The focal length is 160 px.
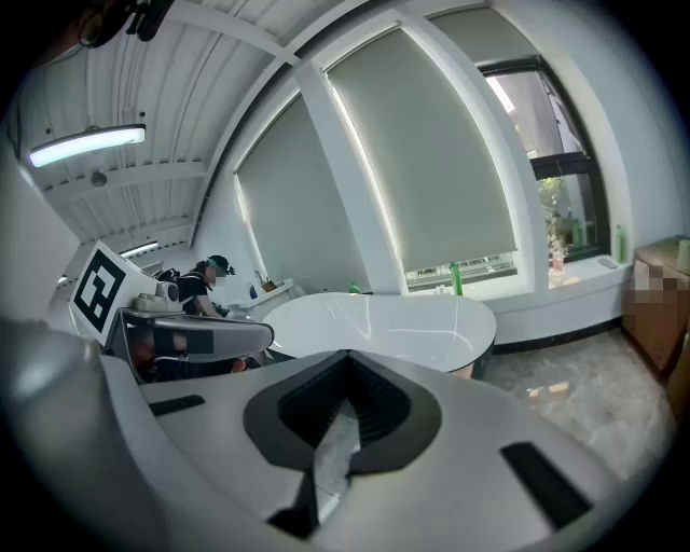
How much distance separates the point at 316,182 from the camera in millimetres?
1251

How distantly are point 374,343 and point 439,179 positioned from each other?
1.13 m

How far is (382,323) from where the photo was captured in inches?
41.80

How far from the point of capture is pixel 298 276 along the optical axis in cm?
171.2

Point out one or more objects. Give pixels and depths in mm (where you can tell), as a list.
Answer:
- person (198, 285)
- bathtub (399, 323): 1006 mm

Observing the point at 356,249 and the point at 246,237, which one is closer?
the point at 356,249

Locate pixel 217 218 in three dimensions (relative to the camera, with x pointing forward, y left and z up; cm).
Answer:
(220.8, 214.5, 91.9)

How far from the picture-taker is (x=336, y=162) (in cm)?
96.9

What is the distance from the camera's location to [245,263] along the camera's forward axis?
2042 millimetres

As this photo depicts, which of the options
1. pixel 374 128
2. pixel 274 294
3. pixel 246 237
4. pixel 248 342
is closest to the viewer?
pixel 248 342

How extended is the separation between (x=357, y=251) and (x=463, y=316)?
2.786ft

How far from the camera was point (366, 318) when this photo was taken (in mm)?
1113

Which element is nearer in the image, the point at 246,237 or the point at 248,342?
the point at 248,342

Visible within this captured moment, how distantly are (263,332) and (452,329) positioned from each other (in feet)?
3.12

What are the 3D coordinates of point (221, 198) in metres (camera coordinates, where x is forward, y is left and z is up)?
(1.981, 1.893, 1.134)

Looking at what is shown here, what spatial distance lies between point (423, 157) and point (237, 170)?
2.29 metres

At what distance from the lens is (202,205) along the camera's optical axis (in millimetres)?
2372

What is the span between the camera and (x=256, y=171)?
159.2 cm
